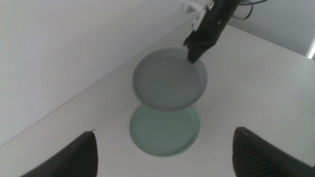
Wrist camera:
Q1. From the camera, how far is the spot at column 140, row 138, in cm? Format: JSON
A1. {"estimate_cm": 58.7}

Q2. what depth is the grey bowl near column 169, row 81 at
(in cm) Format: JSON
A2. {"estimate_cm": 54.5}

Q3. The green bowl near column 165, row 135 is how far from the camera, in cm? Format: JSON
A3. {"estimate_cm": 58.3}

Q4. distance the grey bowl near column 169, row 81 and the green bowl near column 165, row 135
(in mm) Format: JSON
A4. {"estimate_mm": 147}

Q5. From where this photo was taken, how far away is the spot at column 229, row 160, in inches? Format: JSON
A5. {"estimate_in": 20.5}

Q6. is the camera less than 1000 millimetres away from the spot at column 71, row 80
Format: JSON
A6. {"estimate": true}

